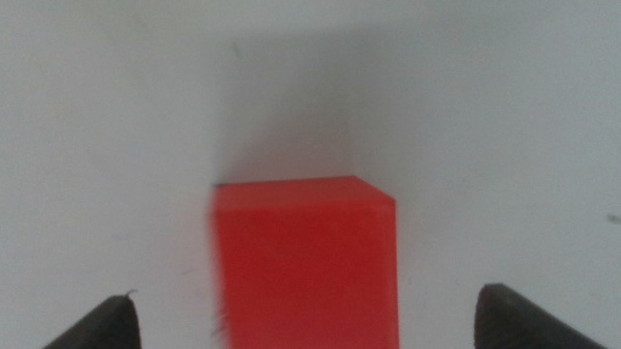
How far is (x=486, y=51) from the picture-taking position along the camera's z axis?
0.197 meters

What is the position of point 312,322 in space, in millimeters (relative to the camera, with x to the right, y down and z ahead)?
(1, 43, 158)

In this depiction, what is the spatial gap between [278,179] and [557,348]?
122 mm

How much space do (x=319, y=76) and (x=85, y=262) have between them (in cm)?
10.5

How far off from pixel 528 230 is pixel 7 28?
0.194m

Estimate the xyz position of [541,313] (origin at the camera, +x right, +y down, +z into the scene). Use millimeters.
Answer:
(42, 26, 101)

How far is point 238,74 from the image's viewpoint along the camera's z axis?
0.618 feet

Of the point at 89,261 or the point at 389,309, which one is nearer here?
the point at 389,309

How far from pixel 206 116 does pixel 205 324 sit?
0.076m

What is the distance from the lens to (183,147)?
0.189 metres

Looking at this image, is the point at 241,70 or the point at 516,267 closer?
the point at 241,70

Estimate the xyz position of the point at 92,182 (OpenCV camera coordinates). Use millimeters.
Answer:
(-75, 3, 187)

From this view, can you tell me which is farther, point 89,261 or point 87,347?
point 89,261

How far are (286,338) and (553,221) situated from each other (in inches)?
4.50

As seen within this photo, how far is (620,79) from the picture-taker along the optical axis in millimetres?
203

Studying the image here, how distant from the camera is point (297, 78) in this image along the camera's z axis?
7.53 inches

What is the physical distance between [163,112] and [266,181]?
4.3 centimetres

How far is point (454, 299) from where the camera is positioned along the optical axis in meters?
0.209

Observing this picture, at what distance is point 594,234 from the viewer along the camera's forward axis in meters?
0.211

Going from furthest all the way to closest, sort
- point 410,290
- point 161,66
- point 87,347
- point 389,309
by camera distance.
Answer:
point 410,290 → point 161,66 → point 389,309 → point 87,347

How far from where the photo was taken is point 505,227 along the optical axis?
8.15 inches

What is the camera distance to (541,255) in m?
0.210

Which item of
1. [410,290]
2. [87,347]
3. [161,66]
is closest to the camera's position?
[87,347]
